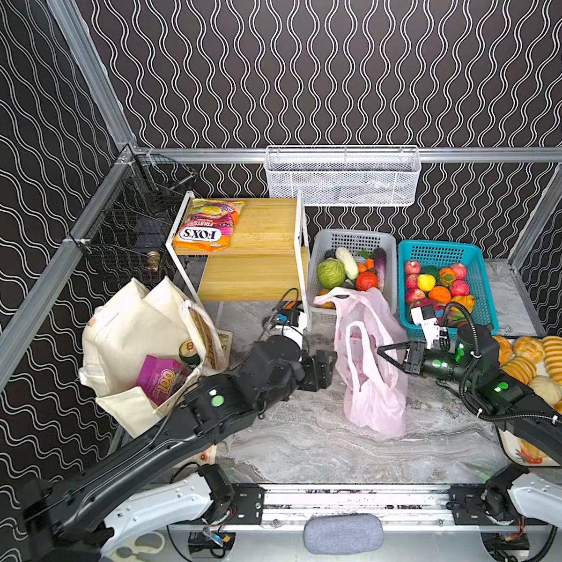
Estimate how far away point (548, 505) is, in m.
0.572
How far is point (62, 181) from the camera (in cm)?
71.7
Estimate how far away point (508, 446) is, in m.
0.832
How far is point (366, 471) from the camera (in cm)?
80.6
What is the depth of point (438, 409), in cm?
90.0
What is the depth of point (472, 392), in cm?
60.6
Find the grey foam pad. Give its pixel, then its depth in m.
(323, 533), 0.701 m
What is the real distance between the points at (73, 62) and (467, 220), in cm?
110.9
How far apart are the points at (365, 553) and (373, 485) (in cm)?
13.1
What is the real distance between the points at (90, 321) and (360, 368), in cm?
58.3
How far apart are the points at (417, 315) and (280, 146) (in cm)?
60.3
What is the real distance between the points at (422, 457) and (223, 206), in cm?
75.8
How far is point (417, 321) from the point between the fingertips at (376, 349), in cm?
10.2
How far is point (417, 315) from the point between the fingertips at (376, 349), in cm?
11.0
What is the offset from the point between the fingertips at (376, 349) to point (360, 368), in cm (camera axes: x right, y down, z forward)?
-4.4, 1.8, -11.3
